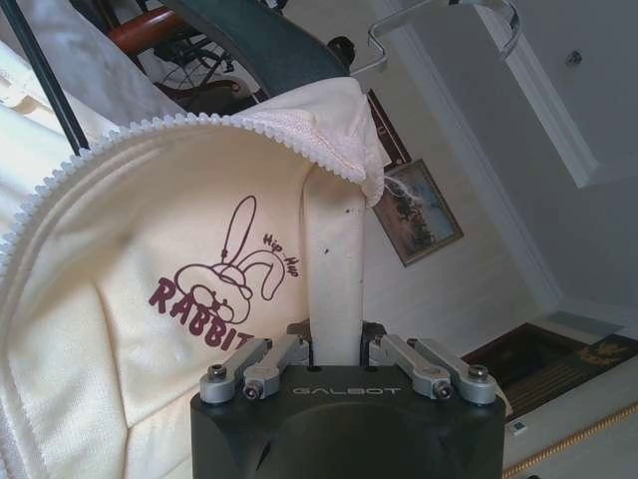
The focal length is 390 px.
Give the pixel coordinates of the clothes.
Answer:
(334, 289)

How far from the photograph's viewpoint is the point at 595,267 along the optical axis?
2.85 meters

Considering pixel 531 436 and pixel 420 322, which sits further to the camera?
pixel 420 322

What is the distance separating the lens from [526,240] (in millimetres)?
3517

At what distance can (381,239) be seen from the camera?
358.1 centimetres

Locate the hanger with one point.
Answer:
(259, 39)

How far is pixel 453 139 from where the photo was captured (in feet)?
11.74

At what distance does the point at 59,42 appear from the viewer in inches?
24.31

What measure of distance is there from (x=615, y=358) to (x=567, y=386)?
0.34m

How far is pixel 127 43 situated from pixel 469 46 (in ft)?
8.35

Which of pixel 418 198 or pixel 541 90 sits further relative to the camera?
pixel 418 198

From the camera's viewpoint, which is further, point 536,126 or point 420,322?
point 420,322

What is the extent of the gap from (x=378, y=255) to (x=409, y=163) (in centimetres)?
89.4

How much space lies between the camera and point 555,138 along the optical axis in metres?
2.57

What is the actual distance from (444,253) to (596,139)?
4.895ft

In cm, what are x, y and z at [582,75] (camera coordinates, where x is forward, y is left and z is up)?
(225.0, -156.1, 97.1)

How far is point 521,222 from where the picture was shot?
3.50 m

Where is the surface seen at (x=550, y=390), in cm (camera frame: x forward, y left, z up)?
(238.4, -145.7, -91.6)

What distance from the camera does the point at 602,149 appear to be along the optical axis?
239.2 cm
